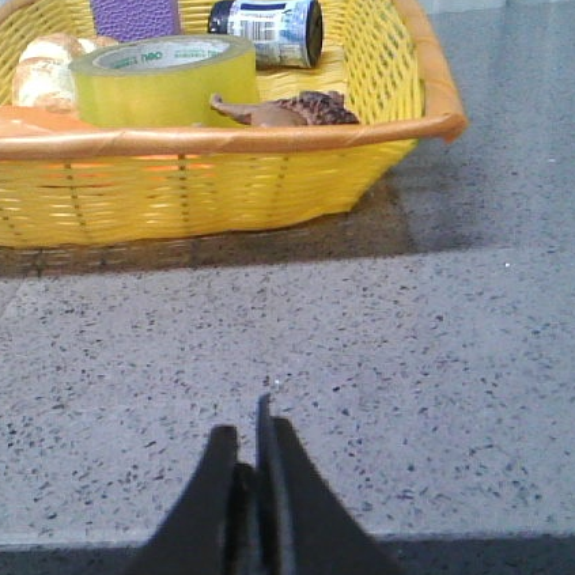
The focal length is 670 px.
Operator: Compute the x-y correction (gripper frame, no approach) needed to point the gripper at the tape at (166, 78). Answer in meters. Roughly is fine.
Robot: It's 0.04 meters left and 0.05 meters up.
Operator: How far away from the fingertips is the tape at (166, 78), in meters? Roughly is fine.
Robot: Estimated at 0.29 meters.
